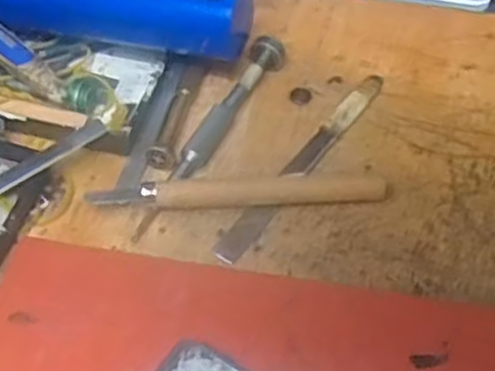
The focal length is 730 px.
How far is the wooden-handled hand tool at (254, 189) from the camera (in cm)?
32.0
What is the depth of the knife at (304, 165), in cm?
33.8
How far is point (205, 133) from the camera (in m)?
0.333
